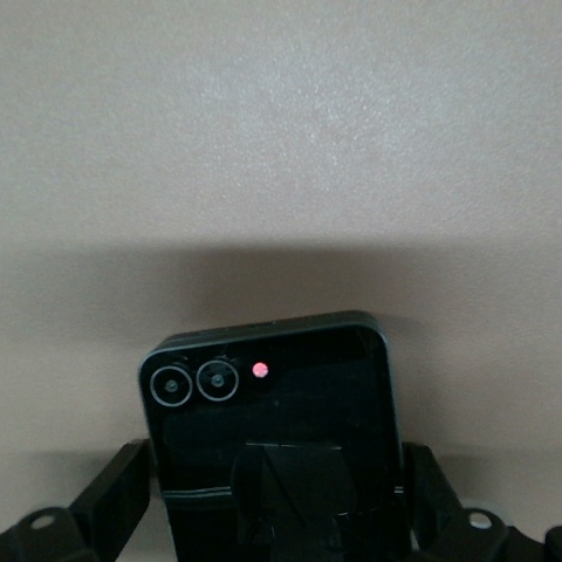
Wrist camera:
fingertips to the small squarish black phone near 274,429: 4.3 cm
